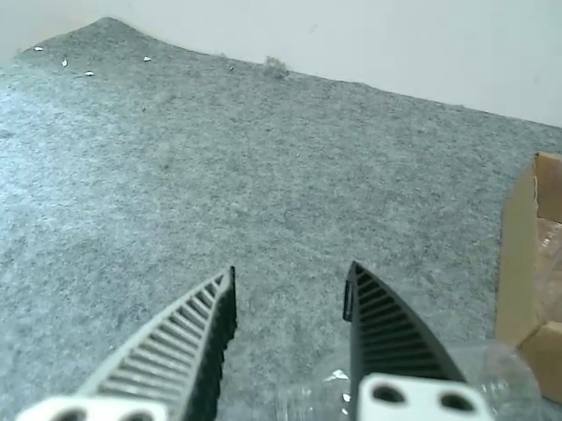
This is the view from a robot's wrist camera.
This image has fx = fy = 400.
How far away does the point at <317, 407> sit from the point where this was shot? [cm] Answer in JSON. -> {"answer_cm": 22.3}
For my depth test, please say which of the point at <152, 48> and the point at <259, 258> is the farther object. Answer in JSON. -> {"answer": "point at <152, 48>"}
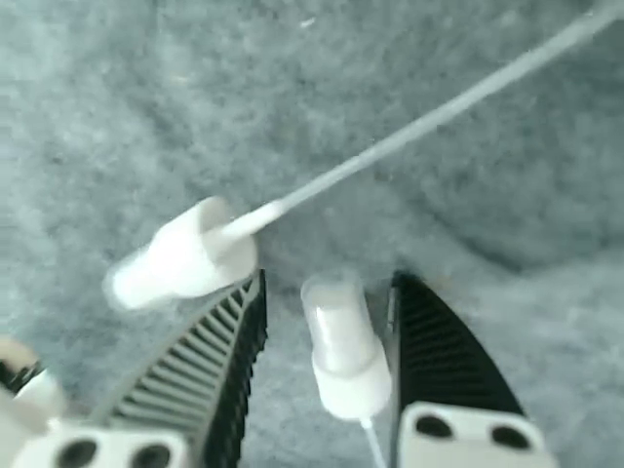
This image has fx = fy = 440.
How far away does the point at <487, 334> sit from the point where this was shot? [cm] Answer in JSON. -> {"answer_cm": 14.5}
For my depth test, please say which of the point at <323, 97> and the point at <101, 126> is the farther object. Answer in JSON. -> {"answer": "point at <101, 126>"}
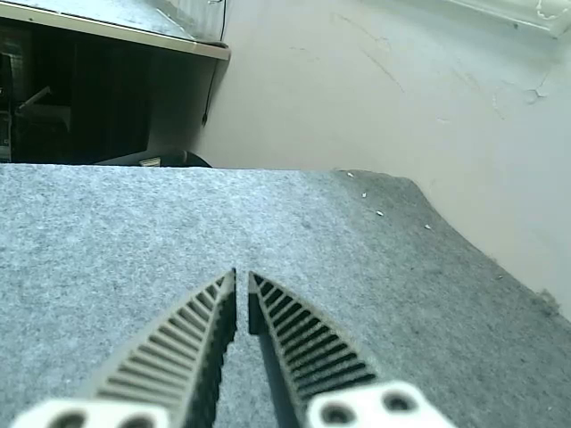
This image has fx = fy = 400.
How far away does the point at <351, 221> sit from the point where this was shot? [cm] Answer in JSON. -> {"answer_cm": 40.5}
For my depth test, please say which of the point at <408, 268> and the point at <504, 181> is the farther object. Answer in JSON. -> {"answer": "point at <504, 181>"}
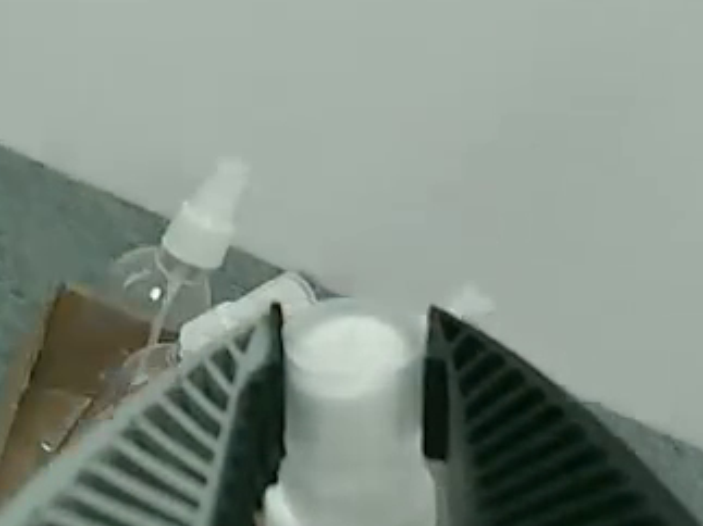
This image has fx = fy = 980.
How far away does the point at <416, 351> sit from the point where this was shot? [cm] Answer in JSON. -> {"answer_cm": 12.9}
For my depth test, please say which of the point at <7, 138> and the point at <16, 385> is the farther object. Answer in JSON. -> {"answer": "point at <7, 138>"}
